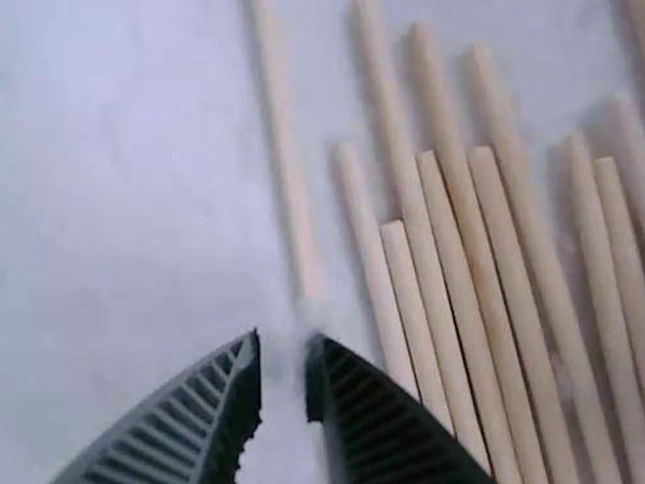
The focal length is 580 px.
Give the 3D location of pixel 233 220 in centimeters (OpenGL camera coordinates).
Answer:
(-2.1, 0.5, -13.7)

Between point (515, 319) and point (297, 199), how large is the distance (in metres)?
0.057

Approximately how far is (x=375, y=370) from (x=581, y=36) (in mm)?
84

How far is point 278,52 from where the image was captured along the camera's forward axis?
133 mm

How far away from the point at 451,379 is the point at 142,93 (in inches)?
3.86

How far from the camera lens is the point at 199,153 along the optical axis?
136 millimetres

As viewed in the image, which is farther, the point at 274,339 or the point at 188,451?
the point at 274,339

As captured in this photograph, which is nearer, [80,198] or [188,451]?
[188,451]

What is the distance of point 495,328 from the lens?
0.135 m

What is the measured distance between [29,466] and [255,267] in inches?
3.10

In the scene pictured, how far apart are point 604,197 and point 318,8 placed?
0.248 feet

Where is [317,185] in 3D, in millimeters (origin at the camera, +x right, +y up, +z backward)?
(-1, 13, -136)

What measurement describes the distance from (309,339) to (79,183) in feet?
0.219

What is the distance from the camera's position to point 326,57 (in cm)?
13.3

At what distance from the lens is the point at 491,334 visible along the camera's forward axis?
0.135 metres

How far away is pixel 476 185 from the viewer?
0.436ft

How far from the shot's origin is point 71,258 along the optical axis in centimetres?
14.0

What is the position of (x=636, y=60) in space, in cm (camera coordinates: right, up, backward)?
(6.8, 3.9, -12.9)

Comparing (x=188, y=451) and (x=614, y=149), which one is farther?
(x=614, y=149)

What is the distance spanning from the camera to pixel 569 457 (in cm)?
13.8

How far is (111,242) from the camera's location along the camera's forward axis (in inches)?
5.48
